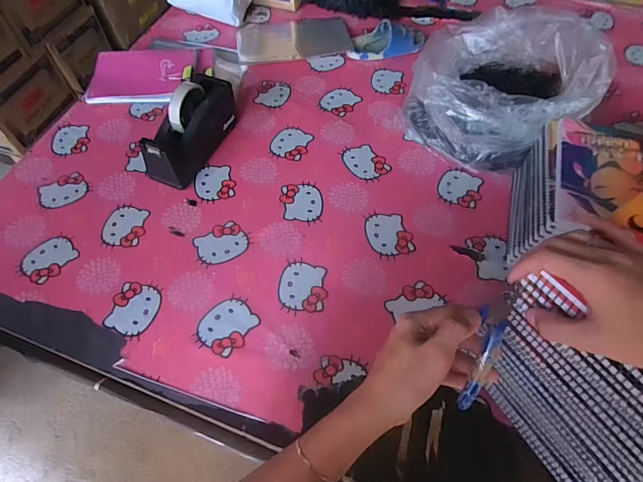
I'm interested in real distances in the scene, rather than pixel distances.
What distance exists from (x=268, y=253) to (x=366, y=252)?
0.516 feet

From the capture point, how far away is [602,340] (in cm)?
30.7

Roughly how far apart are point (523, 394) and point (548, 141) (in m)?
0.38

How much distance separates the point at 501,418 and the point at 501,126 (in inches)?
17.22

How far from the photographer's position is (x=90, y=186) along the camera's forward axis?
2.255 ft

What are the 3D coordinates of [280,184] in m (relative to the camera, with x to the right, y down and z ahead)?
(-0.077, -0.103, 0.696)

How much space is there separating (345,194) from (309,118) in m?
0.21

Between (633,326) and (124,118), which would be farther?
(124,118)

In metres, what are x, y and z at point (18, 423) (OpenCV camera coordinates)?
(-1.048, 0.631, 1.260)

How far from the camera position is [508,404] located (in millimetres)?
484

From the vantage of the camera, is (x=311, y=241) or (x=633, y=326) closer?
(x=633, y=326)

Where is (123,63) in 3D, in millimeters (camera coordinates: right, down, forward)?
(-463, -414, 867)

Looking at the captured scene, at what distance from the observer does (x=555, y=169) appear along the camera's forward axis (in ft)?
1.87

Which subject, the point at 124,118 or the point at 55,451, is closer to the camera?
the point at 124,118

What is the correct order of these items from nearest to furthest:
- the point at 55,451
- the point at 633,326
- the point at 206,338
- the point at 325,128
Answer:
the point at 633,326 → the point at 206,338 → the point at 325,128 → the point at 55,451

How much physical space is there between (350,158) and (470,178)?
0.22 meters

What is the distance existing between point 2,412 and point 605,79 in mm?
1867

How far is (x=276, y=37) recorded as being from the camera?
1.03 meters

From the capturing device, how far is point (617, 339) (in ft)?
0.99

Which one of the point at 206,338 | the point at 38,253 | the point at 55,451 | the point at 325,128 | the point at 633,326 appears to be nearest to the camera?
the point at 633,326

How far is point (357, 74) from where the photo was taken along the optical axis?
34.16 inches

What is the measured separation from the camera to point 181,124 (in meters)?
0.65

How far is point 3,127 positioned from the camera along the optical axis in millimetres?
1768
